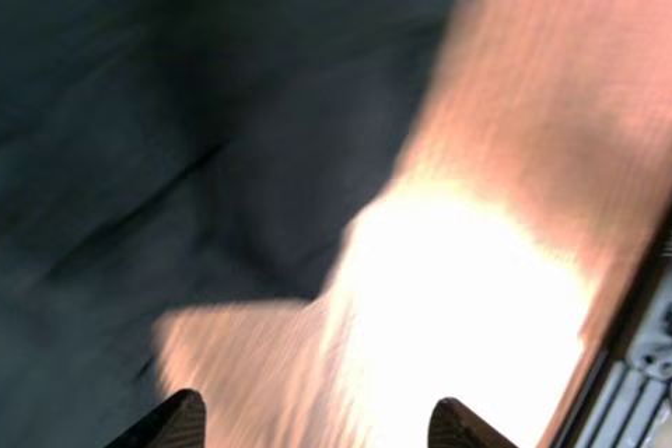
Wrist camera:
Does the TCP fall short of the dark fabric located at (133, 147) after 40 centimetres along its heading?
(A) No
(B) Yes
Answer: A
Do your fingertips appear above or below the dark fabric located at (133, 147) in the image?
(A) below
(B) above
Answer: A
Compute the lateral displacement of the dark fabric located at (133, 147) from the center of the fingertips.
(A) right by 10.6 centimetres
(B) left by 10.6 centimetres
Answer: B
